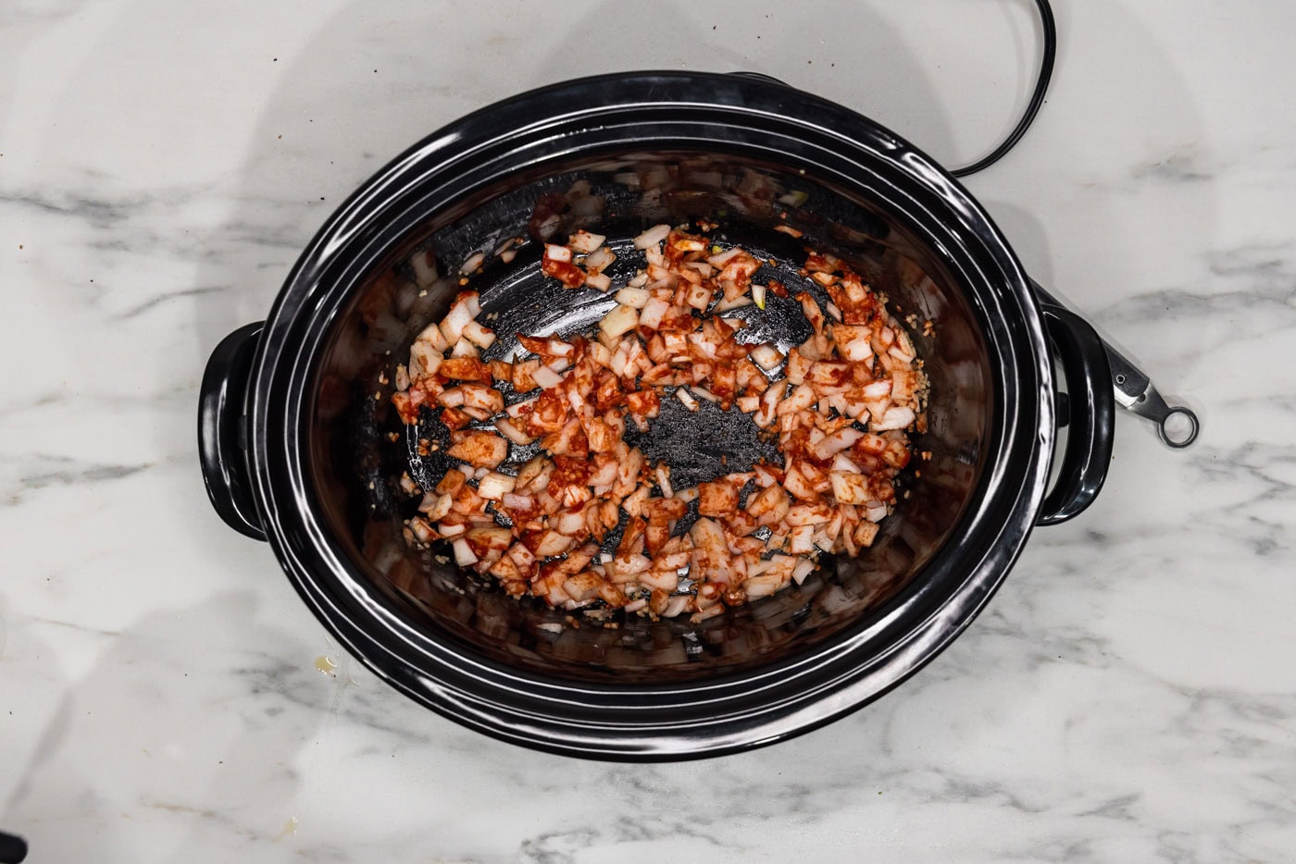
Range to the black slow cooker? Estimated at 499 mm.
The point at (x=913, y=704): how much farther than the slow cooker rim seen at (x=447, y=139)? The point at (x=913, y=704) is 133 mm farther back.
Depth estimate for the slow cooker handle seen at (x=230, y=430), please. Looks like 476 mm.
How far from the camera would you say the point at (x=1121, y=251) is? Somewhere near 562 mm.
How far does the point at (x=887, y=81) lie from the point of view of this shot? I'd say 553 mm.
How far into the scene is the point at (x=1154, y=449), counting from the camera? It's roughly 572 mm from the lens.
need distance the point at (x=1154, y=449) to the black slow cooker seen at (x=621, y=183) I get 317 mm.
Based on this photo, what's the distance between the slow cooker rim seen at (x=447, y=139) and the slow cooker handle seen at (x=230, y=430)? Looks like 161 mm.
